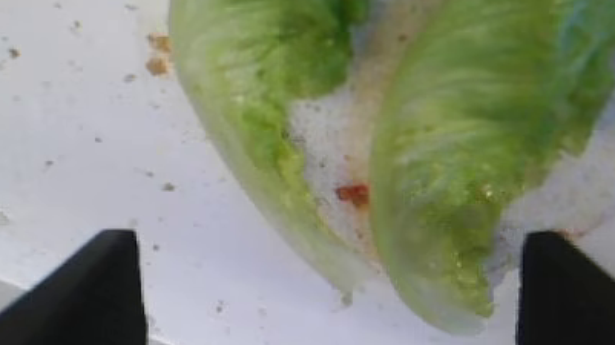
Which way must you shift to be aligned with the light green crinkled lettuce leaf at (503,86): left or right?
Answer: right
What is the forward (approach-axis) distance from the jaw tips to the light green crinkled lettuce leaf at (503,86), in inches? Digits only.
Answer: 1.6
